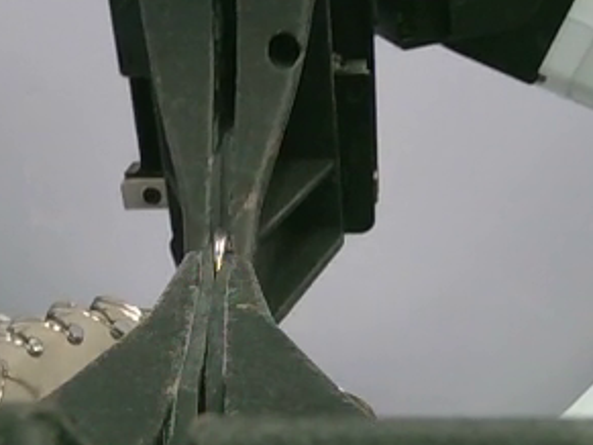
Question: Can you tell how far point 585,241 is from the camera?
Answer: about 0.703 metres

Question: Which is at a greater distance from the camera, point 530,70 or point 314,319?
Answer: point 314,319

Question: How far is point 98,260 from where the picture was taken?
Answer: about 0.780 metres

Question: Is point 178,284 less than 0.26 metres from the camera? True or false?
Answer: true

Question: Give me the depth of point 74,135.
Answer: about 0.750 metres

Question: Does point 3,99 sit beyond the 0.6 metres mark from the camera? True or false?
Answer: true

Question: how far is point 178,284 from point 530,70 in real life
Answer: about 0.225 metres

